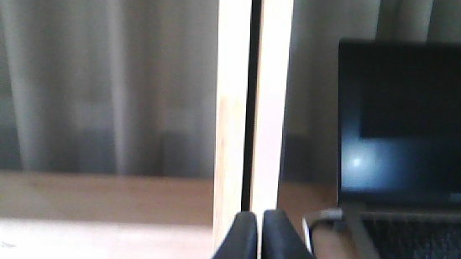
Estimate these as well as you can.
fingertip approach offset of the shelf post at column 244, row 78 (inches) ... 5
